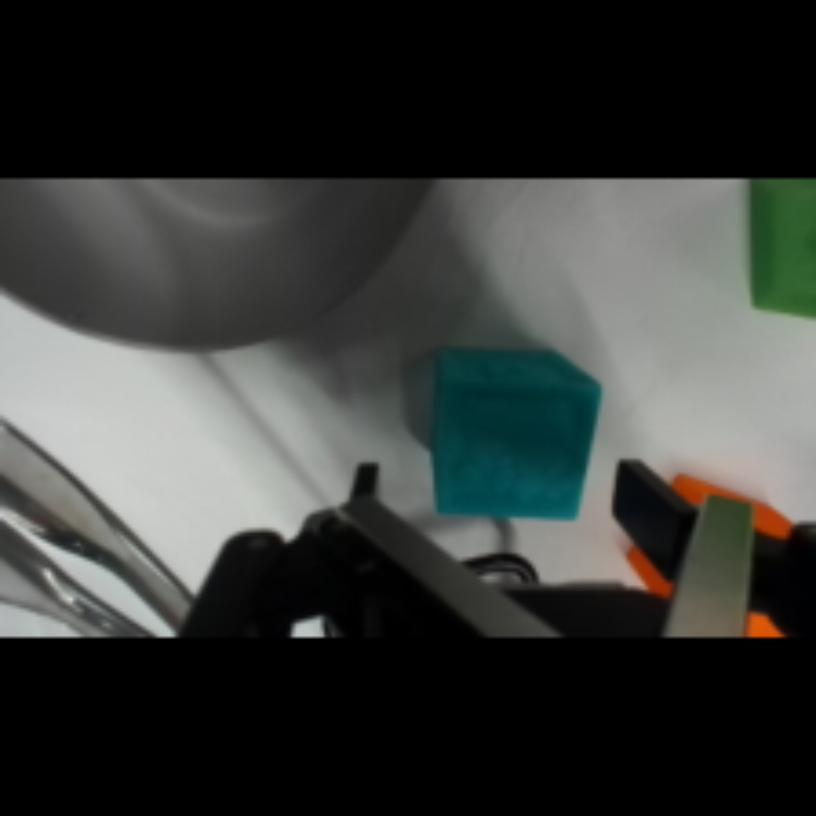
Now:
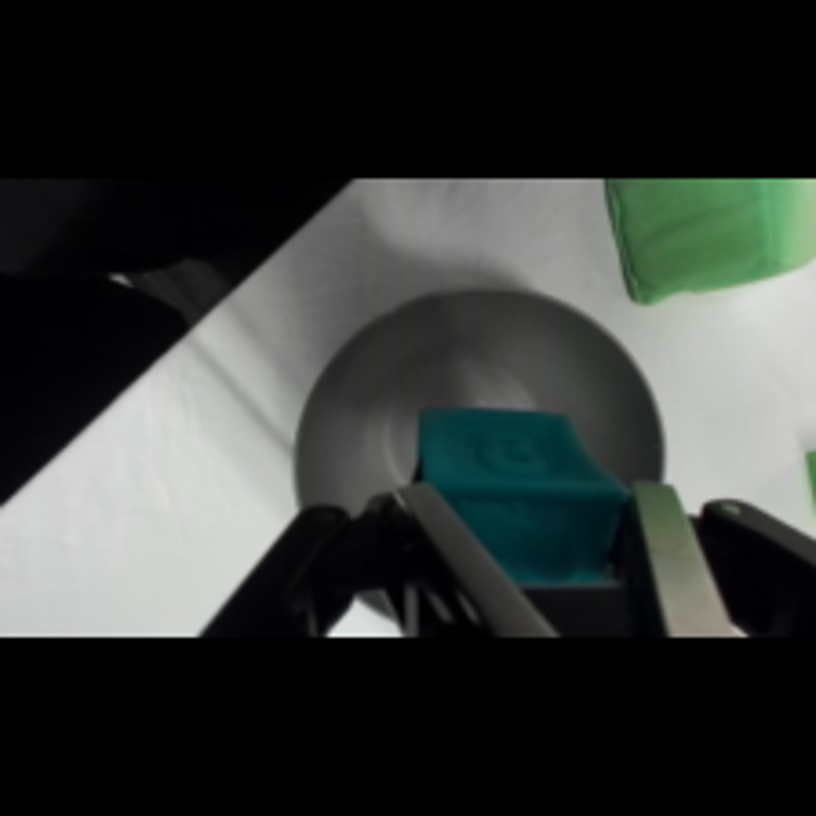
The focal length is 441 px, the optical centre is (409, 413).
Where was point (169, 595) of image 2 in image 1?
out of view
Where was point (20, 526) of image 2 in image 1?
out of view
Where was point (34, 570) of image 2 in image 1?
out of view
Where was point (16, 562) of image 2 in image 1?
out of view
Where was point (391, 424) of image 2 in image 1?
out of view
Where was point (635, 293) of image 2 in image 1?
out of view
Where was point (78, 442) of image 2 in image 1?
out of view
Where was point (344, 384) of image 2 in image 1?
out of view
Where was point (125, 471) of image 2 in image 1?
out of view
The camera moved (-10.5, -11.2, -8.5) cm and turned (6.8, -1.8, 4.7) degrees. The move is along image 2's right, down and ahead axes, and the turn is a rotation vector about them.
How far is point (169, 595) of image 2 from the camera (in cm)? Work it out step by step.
Same point in image 1: out of view, so can't triangulate
Depth by eye: about 29.2 cm
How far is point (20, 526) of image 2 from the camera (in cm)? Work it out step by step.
Same point in image 1: out of view, so can't triangulate
Depth by eye: about 28.0 cm
